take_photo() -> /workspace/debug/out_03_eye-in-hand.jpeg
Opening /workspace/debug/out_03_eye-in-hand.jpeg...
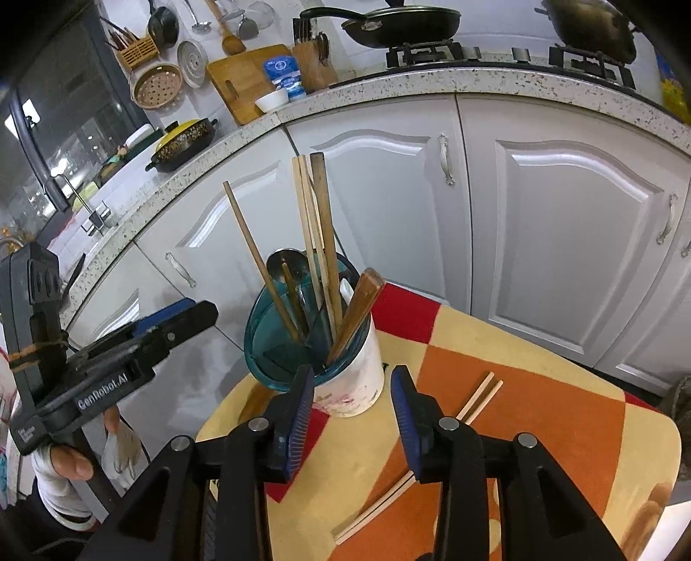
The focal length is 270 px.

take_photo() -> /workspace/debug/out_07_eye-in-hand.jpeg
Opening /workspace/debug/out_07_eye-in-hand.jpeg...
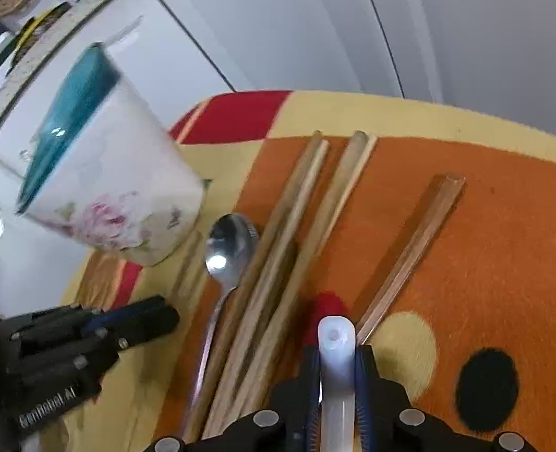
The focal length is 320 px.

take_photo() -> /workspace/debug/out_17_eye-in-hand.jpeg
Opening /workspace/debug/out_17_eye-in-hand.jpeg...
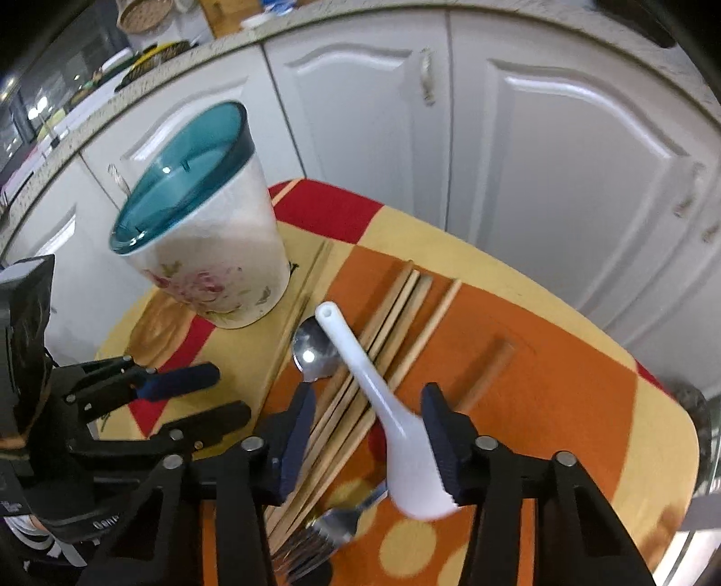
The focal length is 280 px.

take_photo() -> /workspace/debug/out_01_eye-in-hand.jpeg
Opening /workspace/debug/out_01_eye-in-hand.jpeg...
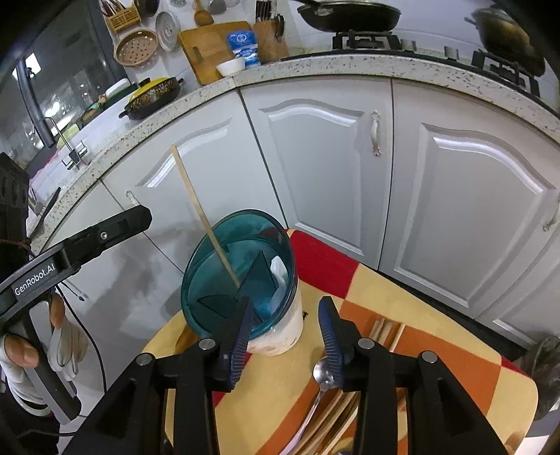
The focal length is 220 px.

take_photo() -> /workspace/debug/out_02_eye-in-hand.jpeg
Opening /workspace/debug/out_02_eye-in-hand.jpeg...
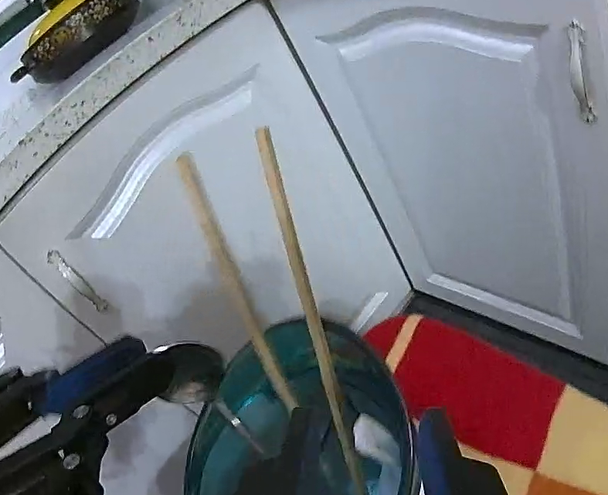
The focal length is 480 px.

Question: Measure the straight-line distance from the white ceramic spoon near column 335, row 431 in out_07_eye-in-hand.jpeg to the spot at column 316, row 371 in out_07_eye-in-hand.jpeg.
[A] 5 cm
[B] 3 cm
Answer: [B] 3 cm

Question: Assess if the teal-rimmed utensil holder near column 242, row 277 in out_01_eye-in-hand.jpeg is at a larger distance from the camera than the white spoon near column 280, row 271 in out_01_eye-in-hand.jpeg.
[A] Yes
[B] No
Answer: [A] Yes

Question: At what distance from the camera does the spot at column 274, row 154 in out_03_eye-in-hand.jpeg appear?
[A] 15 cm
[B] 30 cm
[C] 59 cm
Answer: [C] 59 cm

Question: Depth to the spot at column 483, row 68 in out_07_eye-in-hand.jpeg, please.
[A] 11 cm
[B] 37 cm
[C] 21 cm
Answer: [B] 37 cm

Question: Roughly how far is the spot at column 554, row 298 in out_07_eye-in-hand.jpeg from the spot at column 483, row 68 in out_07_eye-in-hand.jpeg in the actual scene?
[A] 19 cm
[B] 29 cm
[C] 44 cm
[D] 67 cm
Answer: [C] 44 cm

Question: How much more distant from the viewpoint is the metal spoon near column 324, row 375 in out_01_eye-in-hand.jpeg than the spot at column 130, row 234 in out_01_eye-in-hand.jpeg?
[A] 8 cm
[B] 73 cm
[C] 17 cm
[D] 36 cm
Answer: [A] 8 cm

